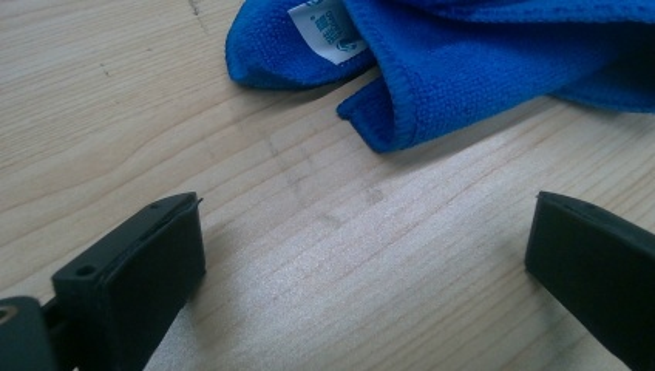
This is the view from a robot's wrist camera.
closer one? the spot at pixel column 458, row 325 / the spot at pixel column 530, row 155 spot at pixel column 458, row 325
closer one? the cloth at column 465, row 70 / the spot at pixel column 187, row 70 cloth at column 465, row 70
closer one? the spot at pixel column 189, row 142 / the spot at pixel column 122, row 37 spot at pixel column 189, row 142
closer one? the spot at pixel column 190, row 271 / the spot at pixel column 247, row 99 spot at pixel column 190, row 271
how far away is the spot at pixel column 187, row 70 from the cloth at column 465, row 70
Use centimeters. 10
